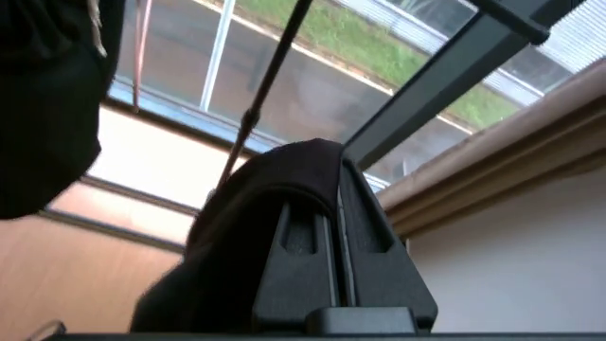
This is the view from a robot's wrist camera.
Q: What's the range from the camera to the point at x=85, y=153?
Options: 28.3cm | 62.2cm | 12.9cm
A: 62.2cm
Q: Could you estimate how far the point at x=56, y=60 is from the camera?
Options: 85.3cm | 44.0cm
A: 44.0cm
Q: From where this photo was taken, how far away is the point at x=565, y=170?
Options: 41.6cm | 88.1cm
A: 88.1cm
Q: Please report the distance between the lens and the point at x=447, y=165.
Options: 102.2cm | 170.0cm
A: 102.2cm
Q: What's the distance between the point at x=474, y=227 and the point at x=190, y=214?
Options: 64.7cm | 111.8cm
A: 111.8cm
